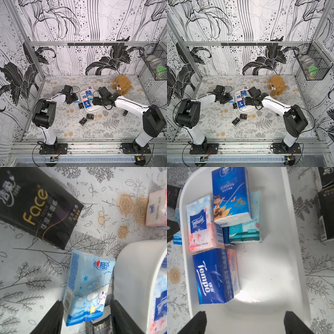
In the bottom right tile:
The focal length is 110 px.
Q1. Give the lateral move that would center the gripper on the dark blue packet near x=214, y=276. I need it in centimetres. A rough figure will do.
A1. For the dark blue packet near x=214, y=276: 4 cm left.

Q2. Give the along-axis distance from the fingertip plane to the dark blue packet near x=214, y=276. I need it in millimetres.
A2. 61 mm or so.

